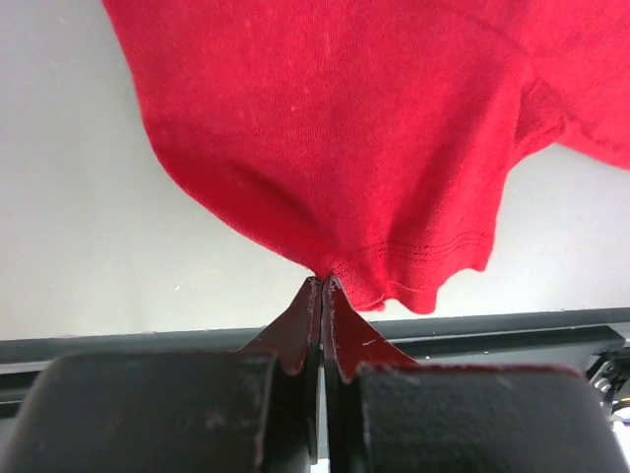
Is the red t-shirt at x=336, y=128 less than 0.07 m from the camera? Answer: no
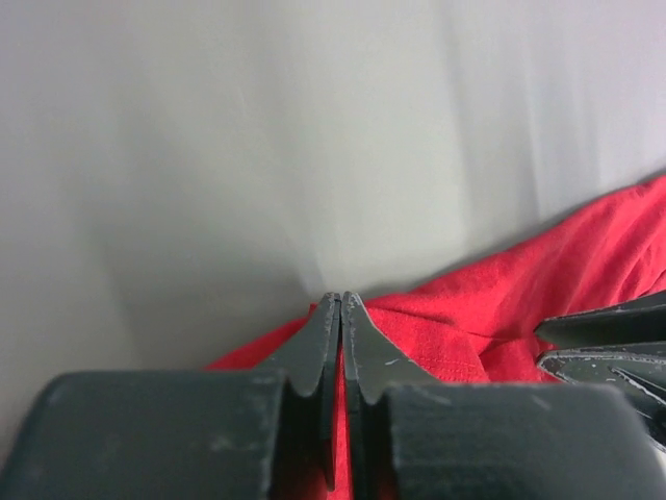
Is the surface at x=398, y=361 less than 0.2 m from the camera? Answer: yes
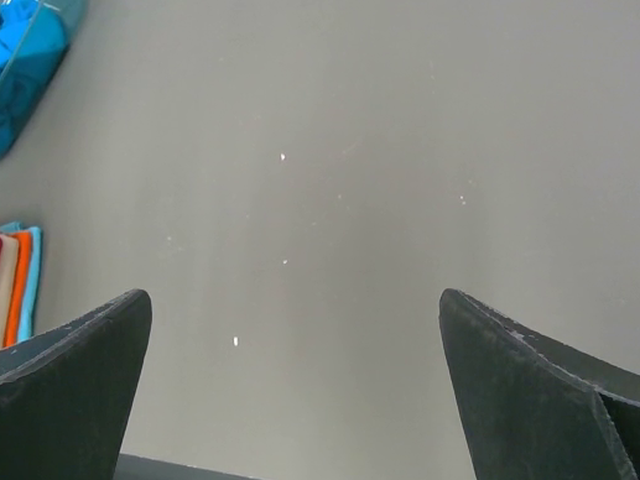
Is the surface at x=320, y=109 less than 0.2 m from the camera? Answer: no
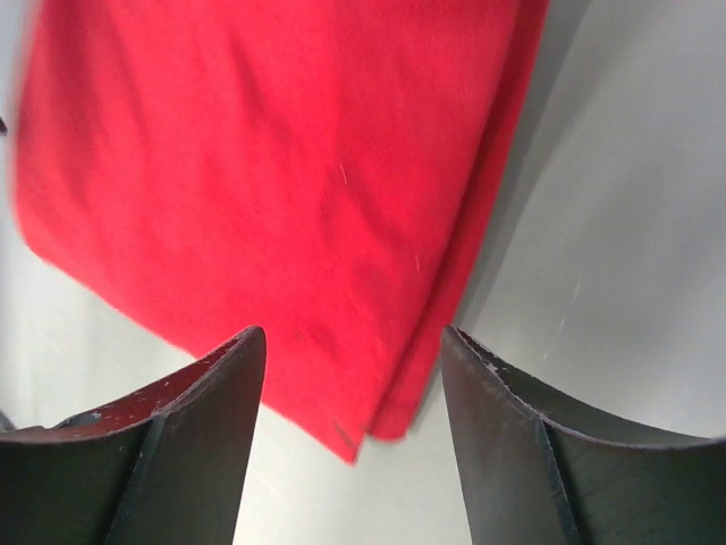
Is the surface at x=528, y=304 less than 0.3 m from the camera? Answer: yes
